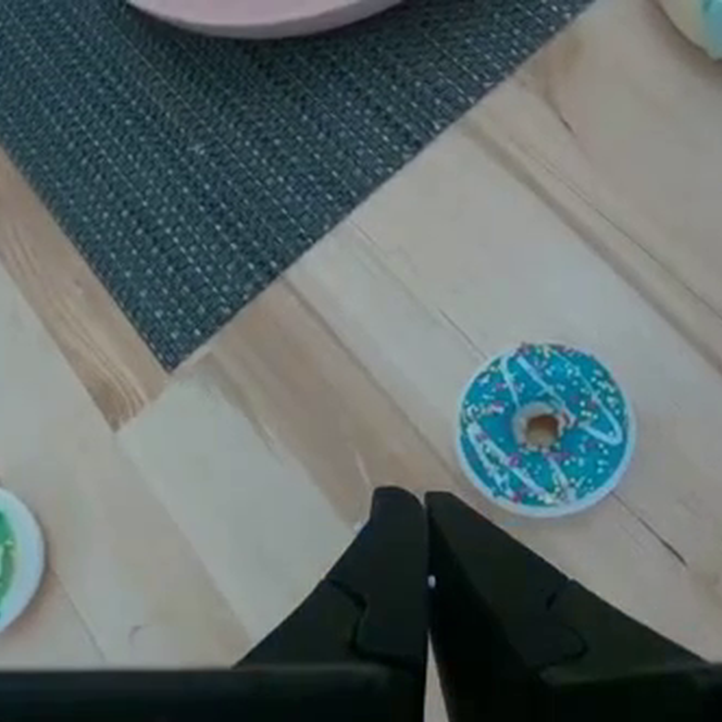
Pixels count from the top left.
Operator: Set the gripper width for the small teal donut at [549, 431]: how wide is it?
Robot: About 4.6 centimetres.
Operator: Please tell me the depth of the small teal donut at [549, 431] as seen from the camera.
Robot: About 19.8 centimetres.
